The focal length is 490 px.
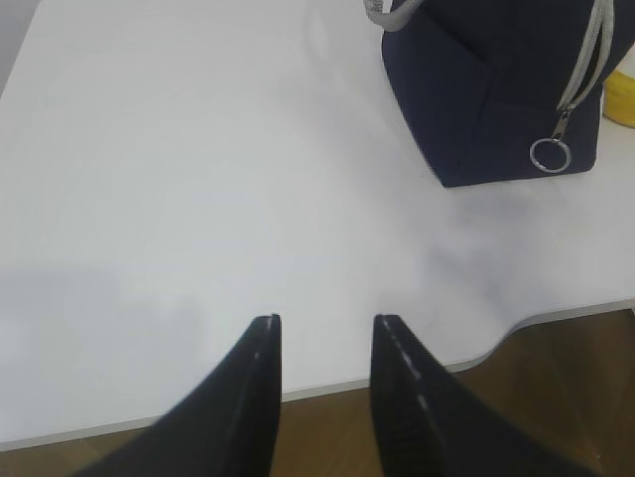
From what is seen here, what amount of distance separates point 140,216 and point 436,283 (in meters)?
0.26

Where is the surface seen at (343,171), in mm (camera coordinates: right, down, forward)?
(25, -48, 456)

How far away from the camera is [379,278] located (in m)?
0.39

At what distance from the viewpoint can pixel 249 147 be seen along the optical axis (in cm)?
47.5

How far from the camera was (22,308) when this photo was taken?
1.240ft

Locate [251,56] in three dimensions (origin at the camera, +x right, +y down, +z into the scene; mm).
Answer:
(-76, -191, 563)

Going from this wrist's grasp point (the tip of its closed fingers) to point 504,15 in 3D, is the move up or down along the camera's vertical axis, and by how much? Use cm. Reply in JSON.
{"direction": "up", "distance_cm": 16.4}

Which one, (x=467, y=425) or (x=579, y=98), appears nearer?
(x=467, y=425)

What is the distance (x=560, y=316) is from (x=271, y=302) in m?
0.22

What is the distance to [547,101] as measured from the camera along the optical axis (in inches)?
13.89

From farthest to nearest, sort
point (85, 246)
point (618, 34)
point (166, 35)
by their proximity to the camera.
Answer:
point (166, 35), point (85, 246), point (618, 34)

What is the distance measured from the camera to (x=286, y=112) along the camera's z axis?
0.51 m

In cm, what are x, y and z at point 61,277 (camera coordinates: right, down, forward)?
(-20.5, 4.4, 39.3)

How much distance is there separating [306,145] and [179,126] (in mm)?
131

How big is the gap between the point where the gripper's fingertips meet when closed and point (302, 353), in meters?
0.24

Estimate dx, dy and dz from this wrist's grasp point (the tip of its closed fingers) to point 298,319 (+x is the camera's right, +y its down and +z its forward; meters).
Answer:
(-0.017, 0.042, 0.248)

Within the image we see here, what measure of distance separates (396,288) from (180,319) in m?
0.17

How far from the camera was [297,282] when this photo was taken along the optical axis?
1.271 ft

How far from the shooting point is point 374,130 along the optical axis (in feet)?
1.60

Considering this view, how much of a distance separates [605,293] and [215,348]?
29.7cm

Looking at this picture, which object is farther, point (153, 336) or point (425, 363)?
point (153, 336)

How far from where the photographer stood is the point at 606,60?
0.34m

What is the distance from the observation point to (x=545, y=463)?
6.3 cm

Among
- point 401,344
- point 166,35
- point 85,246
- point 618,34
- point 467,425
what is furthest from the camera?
point 166,35

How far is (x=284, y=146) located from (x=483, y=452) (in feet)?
1.40

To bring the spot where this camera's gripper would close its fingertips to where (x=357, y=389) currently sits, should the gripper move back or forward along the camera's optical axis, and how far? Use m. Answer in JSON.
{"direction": "forward", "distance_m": 0.227}

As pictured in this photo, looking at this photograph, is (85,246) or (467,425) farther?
(85,246)
